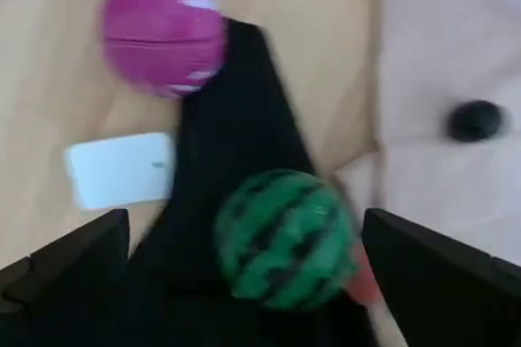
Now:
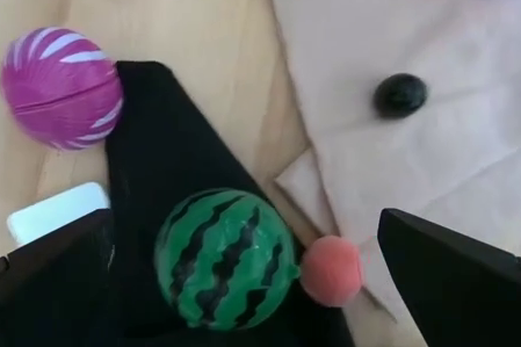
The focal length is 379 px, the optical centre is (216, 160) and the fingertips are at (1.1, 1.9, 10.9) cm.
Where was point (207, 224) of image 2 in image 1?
[290, 204]
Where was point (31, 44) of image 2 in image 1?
out of view
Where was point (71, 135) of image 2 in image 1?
[162, 80]
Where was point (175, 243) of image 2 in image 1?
[253, 215]
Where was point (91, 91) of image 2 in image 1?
[200, 41]
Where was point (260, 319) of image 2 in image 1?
[315, 305]
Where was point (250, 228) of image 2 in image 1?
[329, 217]
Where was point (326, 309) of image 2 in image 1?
[357, 305]
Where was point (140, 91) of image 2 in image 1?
[243, 52]
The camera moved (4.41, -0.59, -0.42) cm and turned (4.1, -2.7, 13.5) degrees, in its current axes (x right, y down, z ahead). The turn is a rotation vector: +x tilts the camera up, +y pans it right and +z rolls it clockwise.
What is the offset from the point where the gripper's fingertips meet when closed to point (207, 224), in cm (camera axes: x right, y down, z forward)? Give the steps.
Match in image 1: (290, 204)
Lens distortion: small
Without the rotation = (290, 204) rotated by (-4.1, 2.7, -13.5) degrees = (321, 211)
Disparity in x = 321 - 207 = 114 px
Pixels from centre = 321 - 216 = 105 px
Depth = (focal length * move right - pixels from centre * move ahead) / disparity = (379 * 4.41 - 105 * (-0.42)) / 114 = (1671.39 - (-44.1)) / 114 = 1715.49 / 114 = 15.0 cm
Right of the camera = (x - centre x) * depth / focal length = (207 - 216) * 15.0 / 379 = -0.4 cm
Down from the camera = (y - centre y) * depth / focal length = (224 - 160) * 15.0 / 379 = 2.5 cm
Offset = (right, down, depth) - fingertips = (-0.4, 2.5, 15.0) - (1.1, 1.9, 10.9) = (-1.5, 0.6, 4.1) cm
Between the fingers? no
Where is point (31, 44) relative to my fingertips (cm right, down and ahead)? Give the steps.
Match in image 1: out of view, so can't triangulate
Estimated depth ≈ 15.4 cm
Right of the camera = (x - centre x) * depth / focal length = (31 - 216) * 15.4 / 379 = -7.5 cm
Down from the camera = (y - centre y) * depth / focal length = (44 - 160) * 15.4 / 379 = -4.7 cm
Offset = (right, down, depth) - fingertips = (-7.5, -4.7, 15.4) - (1.1, 1.9, 10.9) = (-8.6, -6.6, 4.5) cm
Between the fingers? no
